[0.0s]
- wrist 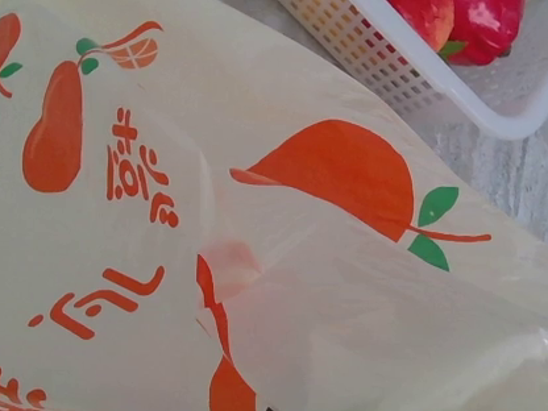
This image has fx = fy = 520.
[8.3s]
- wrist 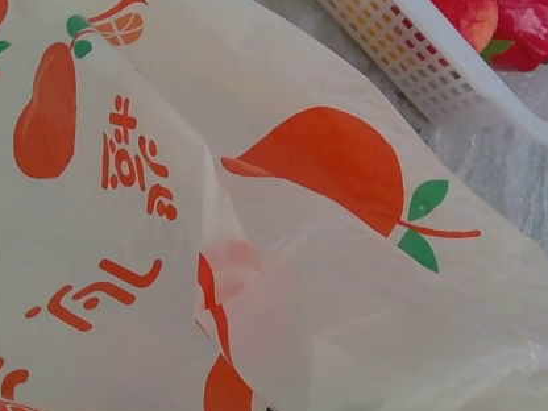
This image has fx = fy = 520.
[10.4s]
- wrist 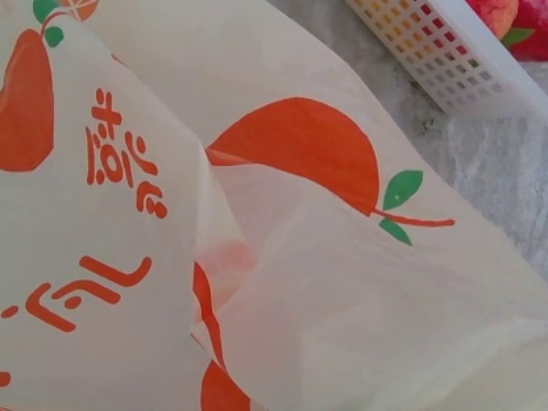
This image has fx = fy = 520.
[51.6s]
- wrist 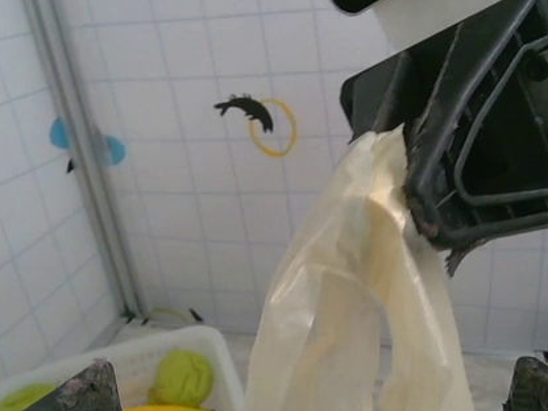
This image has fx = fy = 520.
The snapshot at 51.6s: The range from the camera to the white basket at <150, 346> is 24.1 inches.
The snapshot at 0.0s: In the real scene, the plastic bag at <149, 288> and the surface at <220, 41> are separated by 4.3 inches, point to point.
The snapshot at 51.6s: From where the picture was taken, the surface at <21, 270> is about 27.3 inches away.
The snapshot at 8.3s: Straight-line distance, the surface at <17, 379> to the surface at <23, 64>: 5.3 inches.
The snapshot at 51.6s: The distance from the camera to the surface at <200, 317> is 34.9 inches.
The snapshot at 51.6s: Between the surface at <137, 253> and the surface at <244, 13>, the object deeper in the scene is the surface at <137, 253>.
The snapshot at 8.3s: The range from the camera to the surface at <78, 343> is 8.6 inches.
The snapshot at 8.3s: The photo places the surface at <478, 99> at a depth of 10.8 inches.
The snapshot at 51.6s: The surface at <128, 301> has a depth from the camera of 34.7 inches.
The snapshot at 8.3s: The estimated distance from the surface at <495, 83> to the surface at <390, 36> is 2.7 inches.
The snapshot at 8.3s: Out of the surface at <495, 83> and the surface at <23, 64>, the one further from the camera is the surface at <495, 83>.
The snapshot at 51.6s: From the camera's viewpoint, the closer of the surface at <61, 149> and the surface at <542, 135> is the surface at <542, 135>.
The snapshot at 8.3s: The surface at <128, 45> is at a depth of 8.1 inches.
